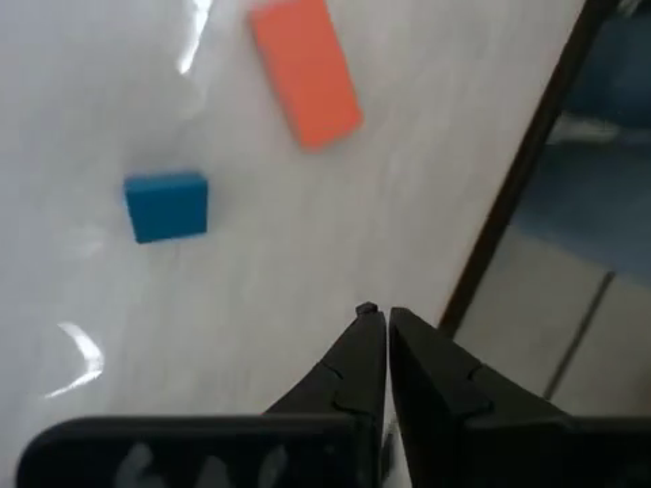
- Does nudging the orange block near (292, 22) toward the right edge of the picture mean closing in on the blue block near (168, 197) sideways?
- no
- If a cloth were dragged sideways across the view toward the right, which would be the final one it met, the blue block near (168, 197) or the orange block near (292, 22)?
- the orange block
